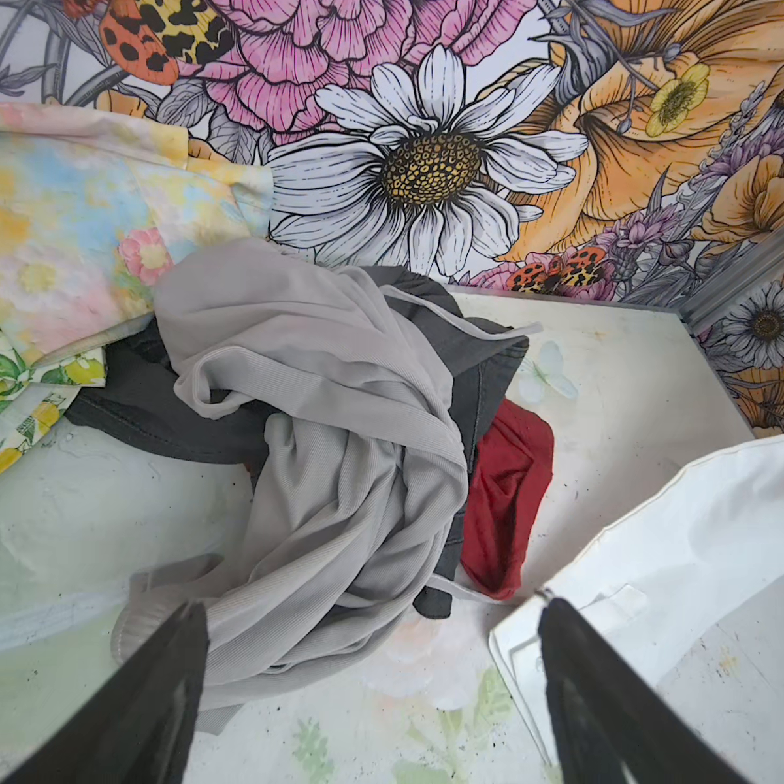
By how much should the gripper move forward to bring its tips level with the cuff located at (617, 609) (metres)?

Approx. 0.188 m.

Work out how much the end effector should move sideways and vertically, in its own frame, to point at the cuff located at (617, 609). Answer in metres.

Right 0.208 m, down 0.244 m.

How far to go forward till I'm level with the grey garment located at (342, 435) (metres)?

Approx. 0.159 m.

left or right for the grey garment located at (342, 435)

Left.

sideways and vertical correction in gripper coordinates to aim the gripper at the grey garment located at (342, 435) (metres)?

Left 0.018 m, down 0.058 m.

